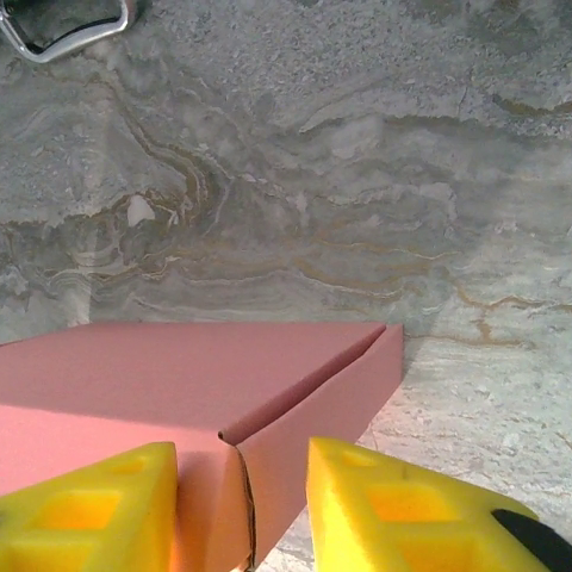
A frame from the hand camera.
How does the arm need to move the fingertips, in the gripper frame, to reach the metal handle?

8.7 centimetres to the left, 9.1 centimetres up, 24.2 centimetres forward

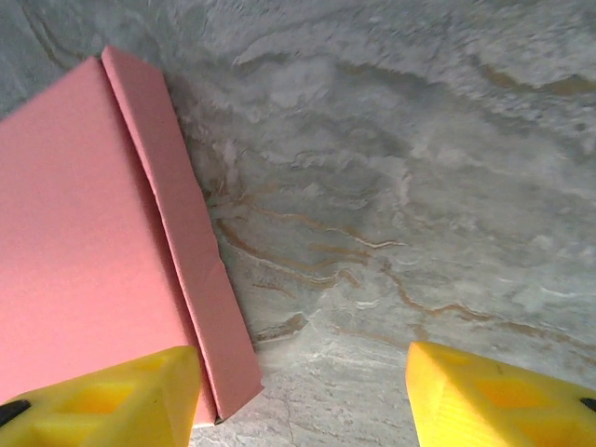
How does the arm need to move the fingertips, in the gripper frame, to reach the paper box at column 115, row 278?

6.6 centimetres to the left, 0.0 centimetres up, 3.7 centimetres forward

